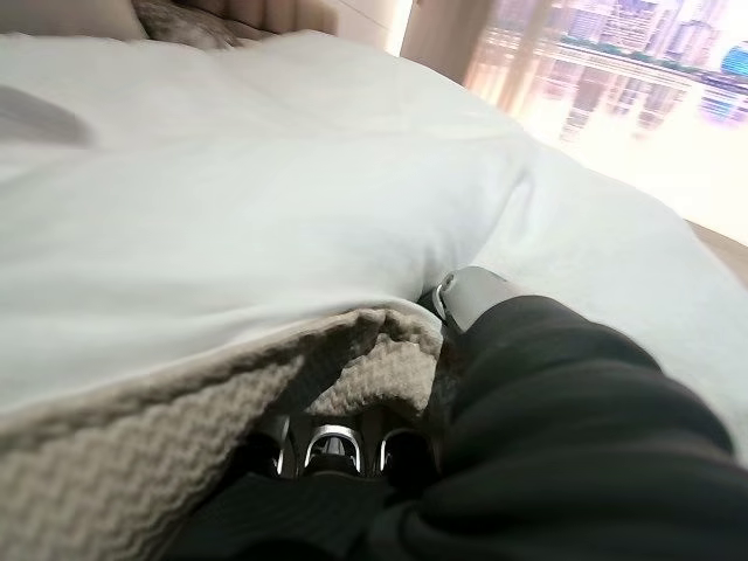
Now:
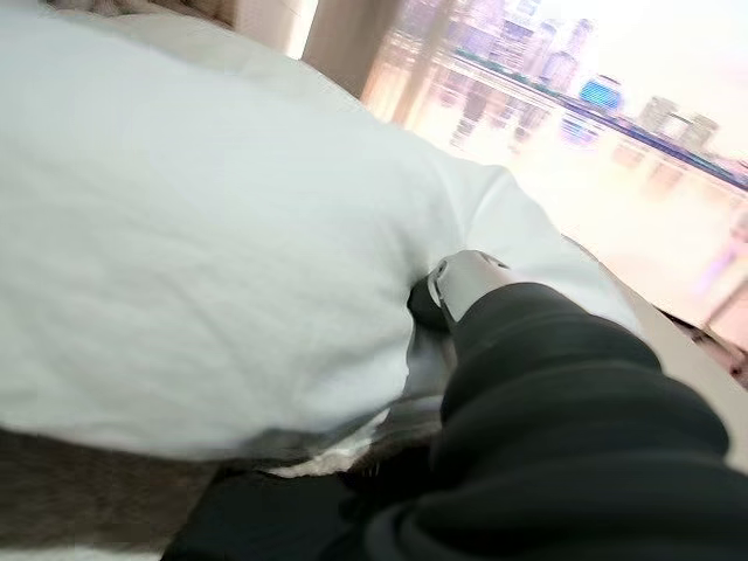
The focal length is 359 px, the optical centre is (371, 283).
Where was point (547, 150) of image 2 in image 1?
[682, 133]
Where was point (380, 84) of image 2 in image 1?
[477, 85]
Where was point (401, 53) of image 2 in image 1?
[498, 50]
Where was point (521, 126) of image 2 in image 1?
[648, 111]
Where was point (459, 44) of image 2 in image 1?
[564, 31]
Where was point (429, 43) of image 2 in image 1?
[529, 36]
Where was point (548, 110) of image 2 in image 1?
[682, 89]
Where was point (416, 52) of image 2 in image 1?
[515, 47]
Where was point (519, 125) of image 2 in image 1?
[645, 110]
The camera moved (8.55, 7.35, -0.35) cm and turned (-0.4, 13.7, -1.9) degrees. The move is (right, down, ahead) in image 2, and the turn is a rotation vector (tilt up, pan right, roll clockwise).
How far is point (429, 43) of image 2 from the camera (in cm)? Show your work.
In image 1: (529, 36)
Lens distortion: small
Without the rotation = (529, 36) rotated by (0.4, -13.7, 1.9) degrees = (442, 54)
Parallax in x = 442 − 429 = 13 px
Pixels from centre = 442 − 371 = 71 px
Depth = (focal length × move right − pixels from centre × move ahead) / parallax = (359 × 8.55 − 71 × (-0.35)) / 13 = (3069.45 − (-24.85)) / 13 = 3094.3 / 13 = 238.0 cm
